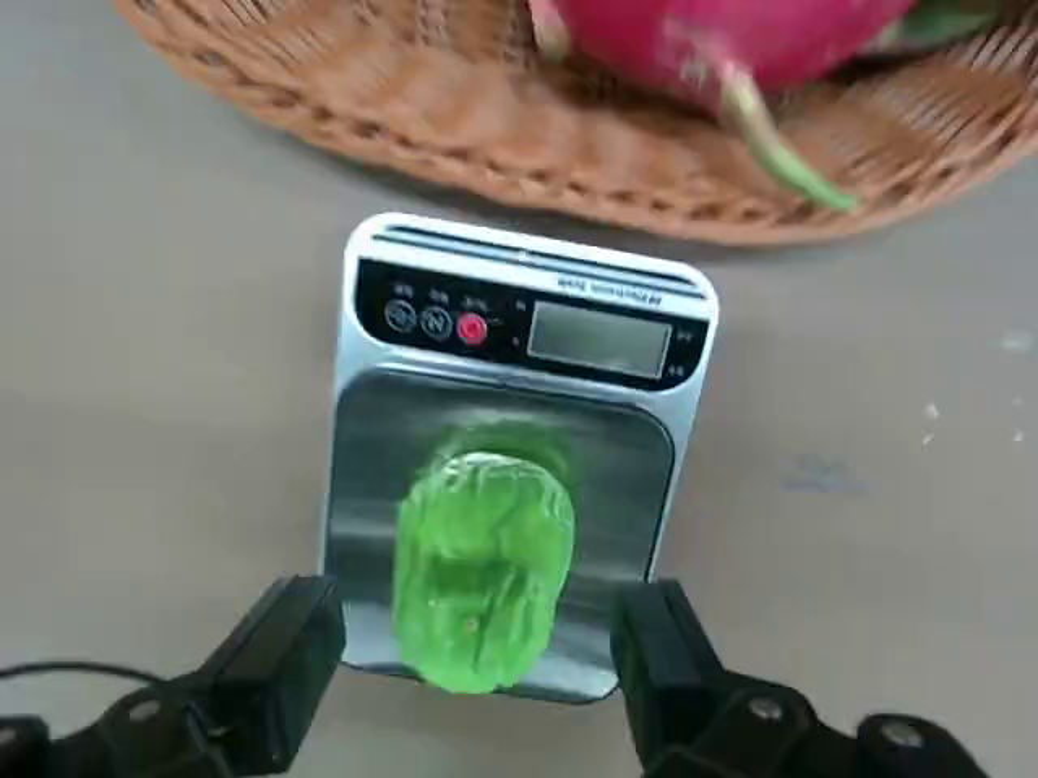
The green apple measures 6 centimetres across.
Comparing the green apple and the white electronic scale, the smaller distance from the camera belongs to the green apple.
